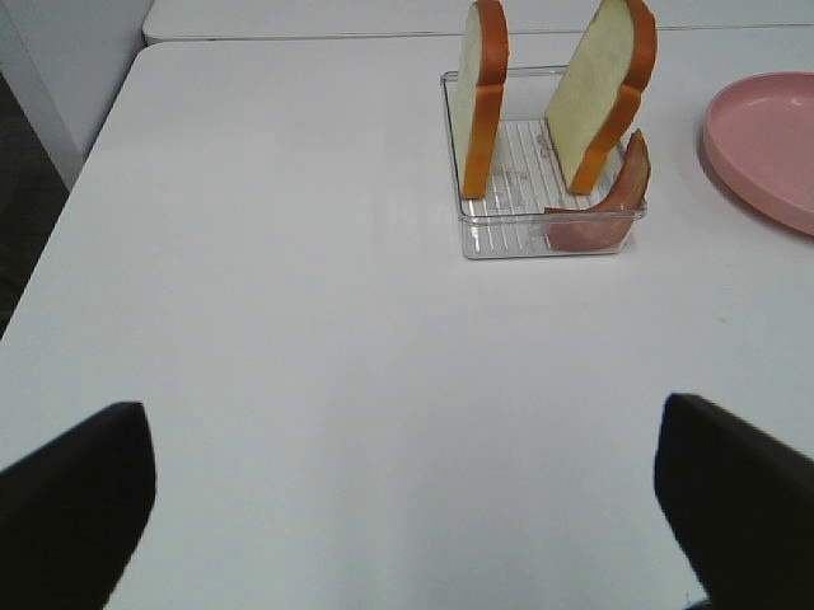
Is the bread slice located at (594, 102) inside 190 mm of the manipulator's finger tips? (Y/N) N
